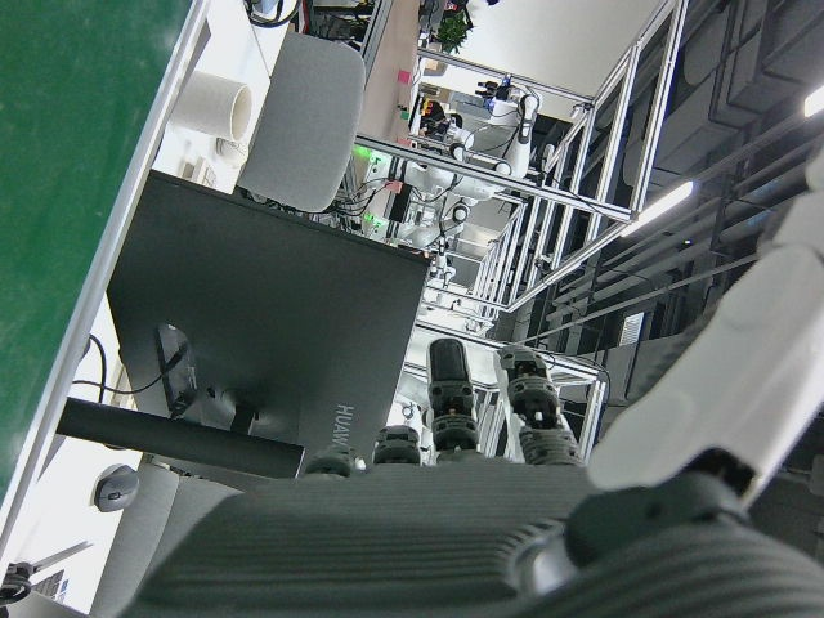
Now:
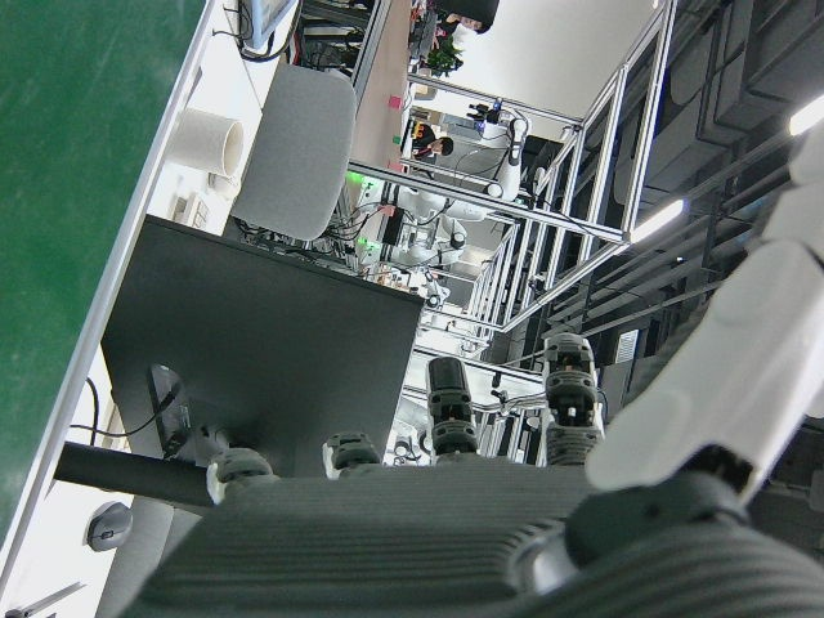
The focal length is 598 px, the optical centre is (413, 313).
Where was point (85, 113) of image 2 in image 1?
[98, 37]
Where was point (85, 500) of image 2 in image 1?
[94, 459]
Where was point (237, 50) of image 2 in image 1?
[246, 15]
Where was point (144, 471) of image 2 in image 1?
[152, 430]
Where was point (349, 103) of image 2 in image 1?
[358, 73]
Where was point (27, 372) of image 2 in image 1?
[40, 296]
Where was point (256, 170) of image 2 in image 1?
[264, 140]
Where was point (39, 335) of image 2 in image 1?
[51, 260]
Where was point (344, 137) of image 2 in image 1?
[352, 108]
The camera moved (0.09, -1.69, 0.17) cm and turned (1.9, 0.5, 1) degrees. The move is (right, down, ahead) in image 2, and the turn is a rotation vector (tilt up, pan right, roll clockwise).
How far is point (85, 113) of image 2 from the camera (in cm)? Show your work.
Match in image 1: (98, 37)
Lens distortion: small
Corrected for the turn = (98, 37) rotated by (-1.9, -0.5, -1) degrees = (91, 65)
Parallax in y = 65 − 113 = -48 px
Pixels from centre = 65 − 313 = -248 px
Depth = (focal length × move down − pixels from centre × move ahead) / parallax = (598 × (-1.69) − (-248) × 0.17) / (-48) = (-1010.62 − (-42.16)) / (-48) = -968.46 / (-48) = 20.2 cm
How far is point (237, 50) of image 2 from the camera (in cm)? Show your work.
Match in image 1: (246, 15)
Lens distortion: small
Corrected for the turn = (246, 15) rotated by (-1.9, -0.5, -1) degrees = (238, 42)
Parallax in y = 42 − 50 = -8 px, too small to triangulate
Depth ≈ 100.8 cm
